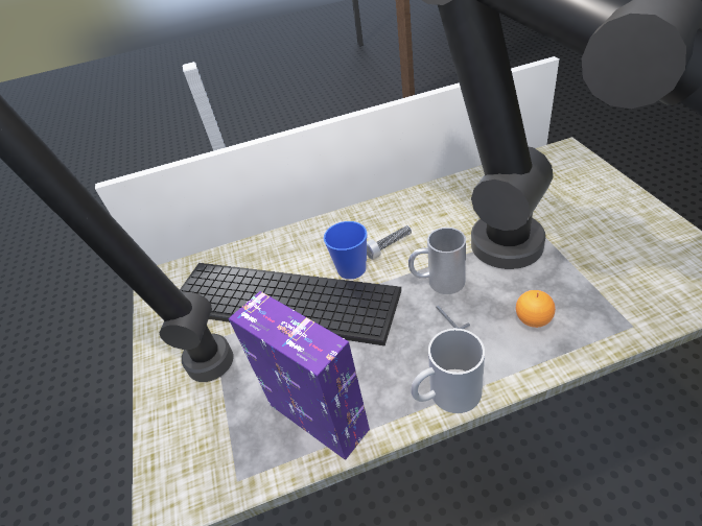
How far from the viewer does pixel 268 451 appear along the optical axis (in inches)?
29.28

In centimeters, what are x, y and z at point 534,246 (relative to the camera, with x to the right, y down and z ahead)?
(34.0, -3.0, 92.0)

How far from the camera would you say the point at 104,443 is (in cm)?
168.8

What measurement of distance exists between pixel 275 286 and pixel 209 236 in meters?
0.332

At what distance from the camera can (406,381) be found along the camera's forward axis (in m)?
0.794

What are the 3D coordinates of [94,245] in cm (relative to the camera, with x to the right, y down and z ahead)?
(-33.3, -2.2, 66.2)

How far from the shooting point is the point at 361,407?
694 millimetres

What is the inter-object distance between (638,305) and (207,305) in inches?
28.23

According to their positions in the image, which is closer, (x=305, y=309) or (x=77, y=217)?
(x=77, y=217)

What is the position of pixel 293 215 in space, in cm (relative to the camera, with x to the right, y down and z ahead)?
(-14.4, -11.8, 125.0)

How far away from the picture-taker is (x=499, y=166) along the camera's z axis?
825 millimetres

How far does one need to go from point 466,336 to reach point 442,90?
0.673 meters

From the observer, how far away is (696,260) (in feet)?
2.907

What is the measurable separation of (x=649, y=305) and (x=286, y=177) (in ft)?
2.583

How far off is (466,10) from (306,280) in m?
0.533

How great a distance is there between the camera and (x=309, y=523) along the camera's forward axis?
4.612 feet

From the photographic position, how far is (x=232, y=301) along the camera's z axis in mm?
956

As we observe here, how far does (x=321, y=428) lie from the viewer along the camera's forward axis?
2.274 feet

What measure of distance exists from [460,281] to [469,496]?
0.804 m
